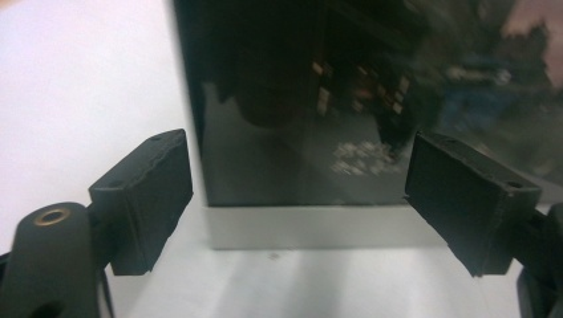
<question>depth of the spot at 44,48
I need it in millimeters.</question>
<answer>Around 211 millimeters.</answer>
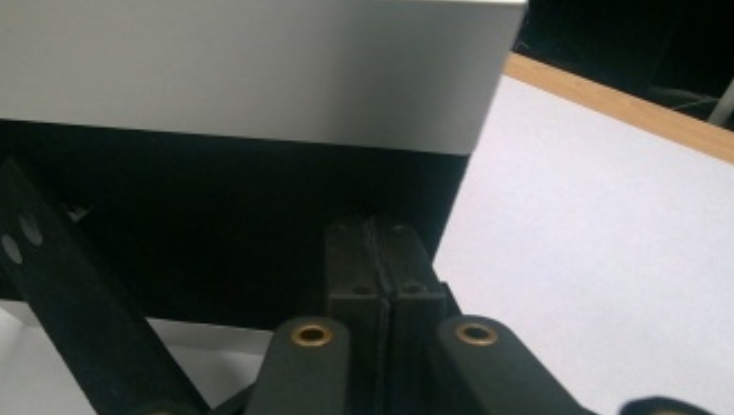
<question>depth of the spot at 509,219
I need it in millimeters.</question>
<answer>Around 270 millimeters.</answer>
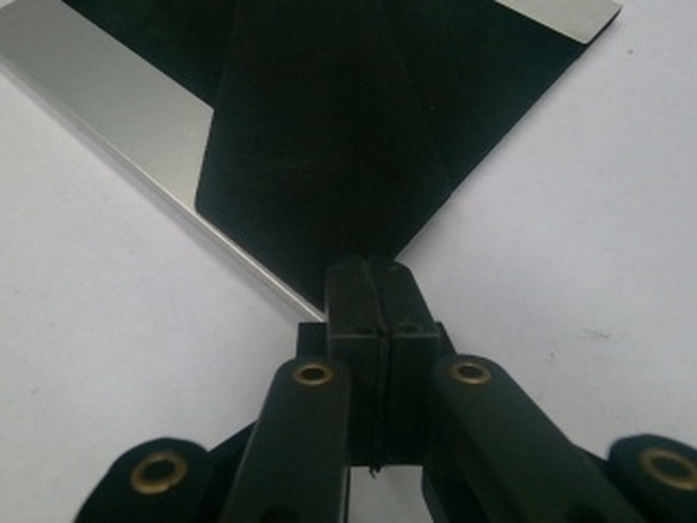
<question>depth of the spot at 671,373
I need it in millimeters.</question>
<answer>Around 115 millimeters.</answer>
